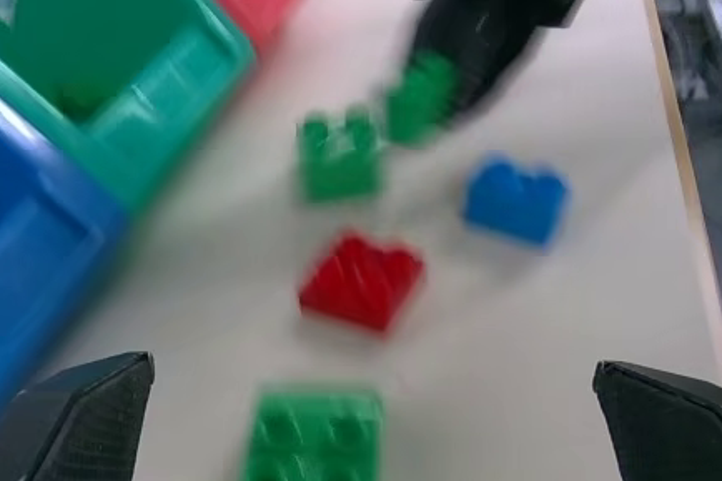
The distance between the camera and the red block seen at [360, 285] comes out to 20.5 cm.
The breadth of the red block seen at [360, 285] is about 3.2 cm.
